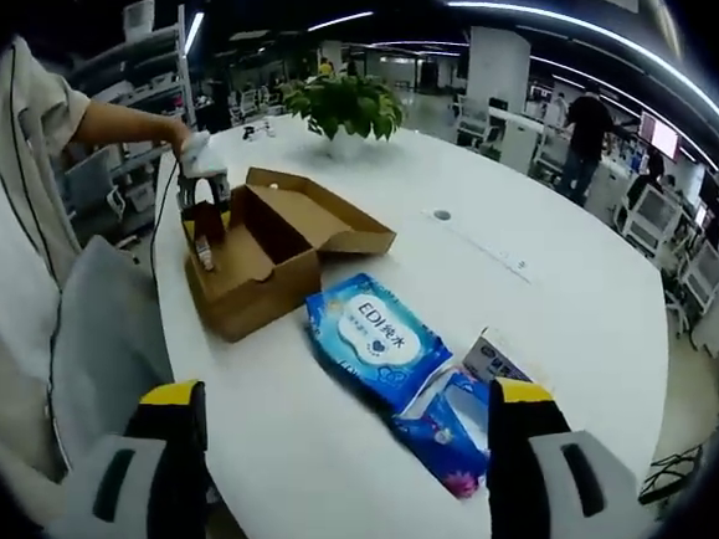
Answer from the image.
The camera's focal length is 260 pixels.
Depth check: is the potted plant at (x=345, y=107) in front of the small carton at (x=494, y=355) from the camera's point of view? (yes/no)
No

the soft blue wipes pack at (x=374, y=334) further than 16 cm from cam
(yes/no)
Yes

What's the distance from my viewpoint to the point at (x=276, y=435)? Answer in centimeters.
About 23.9 cm

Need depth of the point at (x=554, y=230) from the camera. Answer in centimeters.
About 55.4 cm

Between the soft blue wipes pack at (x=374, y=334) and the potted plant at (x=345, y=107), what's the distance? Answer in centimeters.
About 67.5 cm

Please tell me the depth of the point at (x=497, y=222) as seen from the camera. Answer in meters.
About 0.560 m

